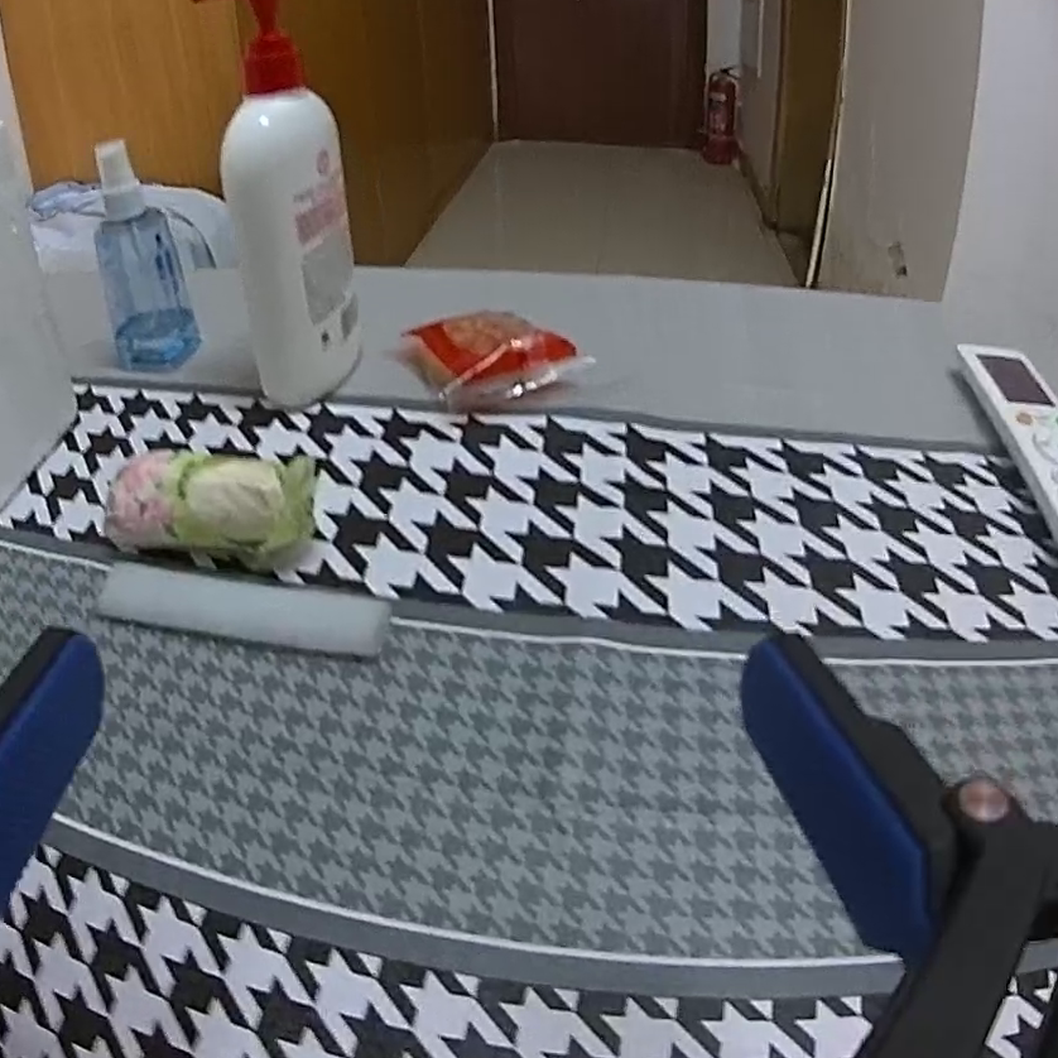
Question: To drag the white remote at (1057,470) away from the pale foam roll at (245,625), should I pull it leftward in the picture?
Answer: no

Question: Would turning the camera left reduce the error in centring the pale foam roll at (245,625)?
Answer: yes

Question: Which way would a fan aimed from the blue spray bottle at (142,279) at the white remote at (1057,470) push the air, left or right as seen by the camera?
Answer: right

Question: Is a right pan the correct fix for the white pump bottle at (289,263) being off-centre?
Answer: no

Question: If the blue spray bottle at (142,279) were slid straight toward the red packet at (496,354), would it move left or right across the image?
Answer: right

